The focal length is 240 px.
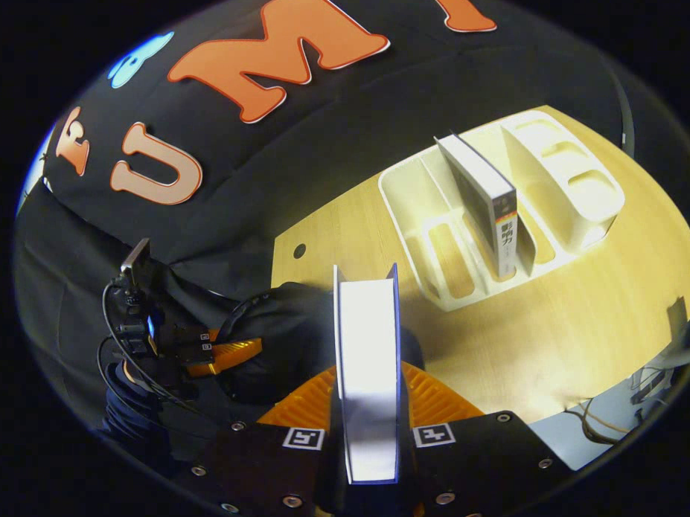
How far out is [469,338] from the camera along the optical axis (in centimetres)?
34.8

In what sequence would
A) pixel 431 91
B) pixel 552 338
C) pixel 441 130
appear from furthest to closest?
pixel 441 130 → pixel 431 91 → pixel 552 338

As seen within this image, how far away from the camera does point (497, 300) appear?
0.341 meters

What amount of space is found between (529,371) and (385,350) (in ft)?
1.066

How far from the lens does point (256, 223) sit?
78.5 centimetres

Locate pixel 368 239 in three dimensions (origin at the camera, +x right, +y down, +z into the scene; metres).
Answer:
(0.057, -0.055, 0.598)

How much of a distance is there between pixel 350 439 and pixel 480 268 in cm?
38.6

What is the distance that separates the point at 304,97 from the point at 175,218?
1.874 feet

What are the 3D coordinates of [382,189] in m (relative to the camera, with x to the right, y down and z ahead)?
(0.061, -0.130, 0.379)

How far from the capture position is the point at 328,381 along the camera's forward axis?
0.390 feet

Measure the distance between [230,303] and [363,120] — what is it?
1046 millimetres

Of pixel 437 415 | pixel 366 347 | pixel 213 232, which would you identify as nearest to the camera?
pixel 437 415

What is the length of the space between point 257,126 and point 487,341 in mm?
662

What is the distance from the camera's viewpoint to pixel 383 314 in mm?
132

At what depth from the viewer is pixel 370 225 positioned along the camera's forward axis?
2.015 feet

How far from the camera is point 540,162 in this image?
0.759 feet

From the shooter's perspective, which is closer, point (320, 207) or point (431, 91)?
point (431, 91)

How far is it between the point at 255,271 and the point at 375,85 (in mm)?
909

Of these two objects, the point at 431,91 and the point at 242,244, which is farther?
the point at 242,244

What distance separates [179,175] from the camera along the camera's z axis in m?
0.493

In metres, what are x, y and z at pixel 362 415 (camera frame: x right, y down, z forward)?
(0.008, 0.101, 0.109)

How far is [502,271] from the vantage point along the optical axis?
328mm

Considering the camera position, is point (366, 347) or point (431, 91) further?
point (431, 91)
